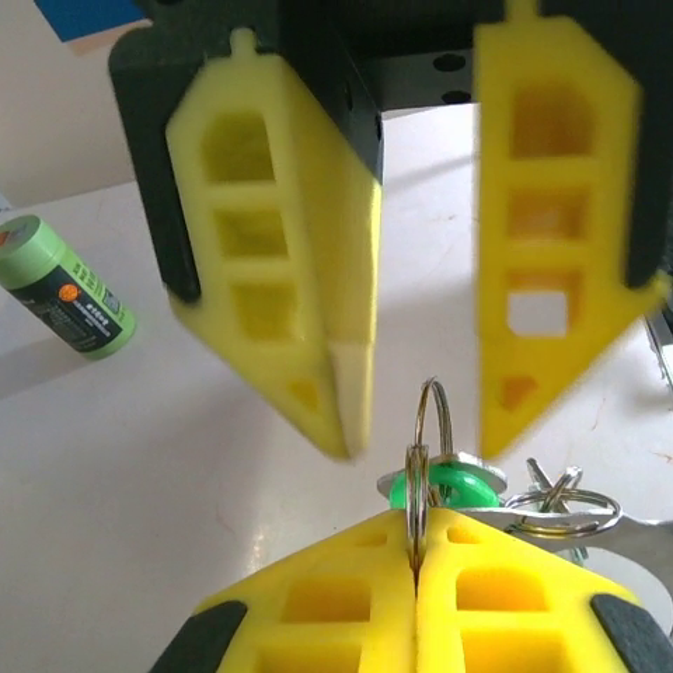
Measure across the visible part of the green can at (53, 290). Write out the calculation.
True size ≈ 5.0 cm
Edge pixels: (33, 314), (81, 260)
Size in the image = √((81 − 33)² + (314 − 260)²) = 72 px
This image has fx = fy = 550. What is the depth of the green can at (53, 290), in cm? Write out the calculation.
Depth = focal length × true size ÷ size in the image = 550 × 5.0 ÷ 72 = 38.2 cm
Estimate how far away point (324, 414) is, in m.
0.09
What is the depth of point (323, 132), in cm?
8.8
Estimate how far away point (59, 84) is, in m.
0.62
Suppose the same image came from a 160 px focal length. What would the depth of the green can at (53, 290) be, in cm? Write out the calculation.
Depth = focal length × true size ÷ size in the image = 160 × 5.0 ÷ 72 = 11.1 cm
